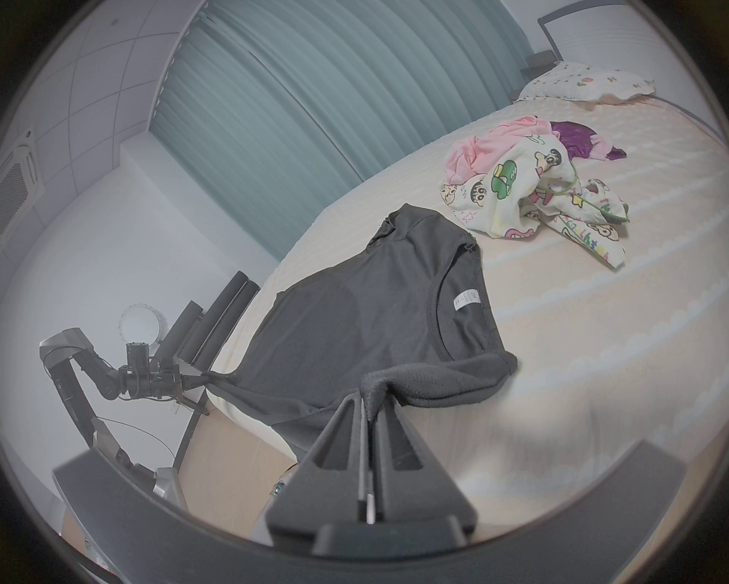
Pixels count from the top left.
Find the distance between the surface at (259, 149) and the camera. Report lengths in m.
1.481m
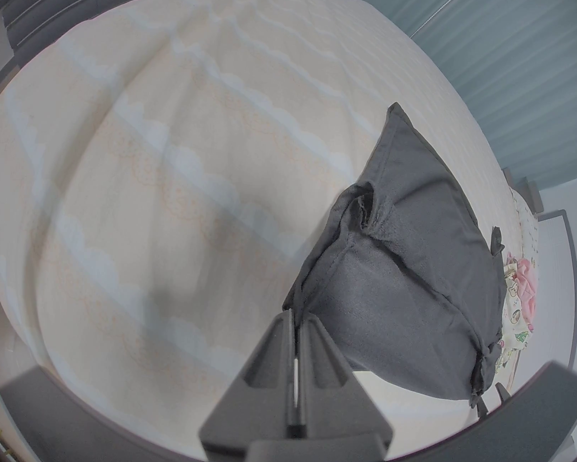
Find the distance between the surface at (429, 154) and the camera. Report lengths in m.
0.196m
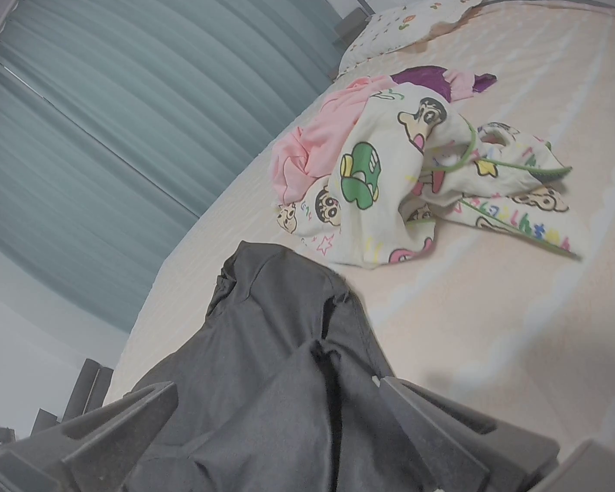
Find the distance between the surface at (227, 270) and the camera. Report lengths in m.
0.379m
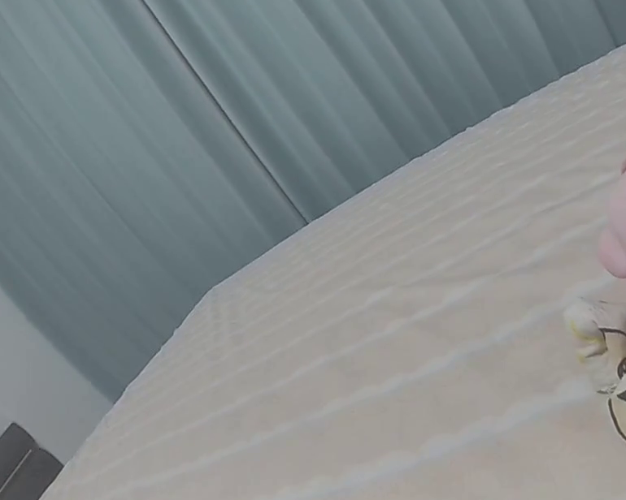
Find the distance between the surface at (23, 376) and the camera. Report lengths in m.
2.001m
